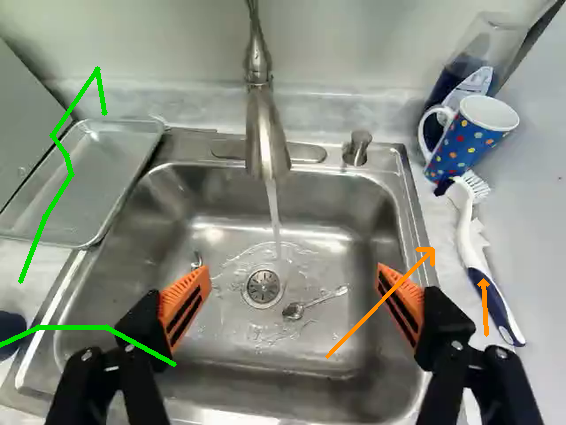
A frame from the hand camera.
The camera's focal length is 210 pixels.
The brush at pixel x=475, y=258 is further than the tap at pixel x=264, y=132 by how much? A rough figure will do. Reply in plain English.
119 millimeters behind.
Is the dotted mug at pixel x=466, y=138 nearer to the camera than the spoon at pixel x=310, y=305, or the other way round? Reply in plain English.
the dotted mug
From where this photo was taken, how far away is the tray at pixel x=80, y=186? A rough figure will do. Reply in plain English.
Approximately 445 millimeters.
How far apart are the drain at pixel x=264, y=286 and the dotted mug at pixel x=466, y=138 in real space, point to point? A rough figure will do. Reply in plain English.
The distance is about 514 millimeters.
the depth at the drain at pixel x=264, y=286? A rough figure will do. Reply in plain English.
I'd say 556 millimeters.
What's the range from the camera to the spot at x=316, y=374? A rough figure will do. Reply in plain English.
449 millimeters or so.
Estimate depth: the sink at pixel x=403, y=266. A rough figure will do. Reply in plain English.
Approximately 362 millimeters.
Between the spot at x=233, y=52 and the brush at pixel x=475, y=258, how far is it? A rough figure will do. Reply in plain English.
Estimated: 572 millimeters.
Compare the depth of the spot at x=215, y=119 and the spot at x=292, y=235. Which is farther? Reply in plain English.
the spot at x=292, y=235
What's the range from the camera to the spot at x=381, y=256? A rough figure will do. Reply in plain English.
458 millimeters.
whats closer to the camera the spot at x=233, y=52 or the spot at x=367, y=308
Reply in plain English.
The spot at x=233, y=52 sits closer.
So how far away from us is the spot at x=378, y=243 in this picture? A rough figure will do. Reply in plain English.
I'd estimate 473 millimeters.
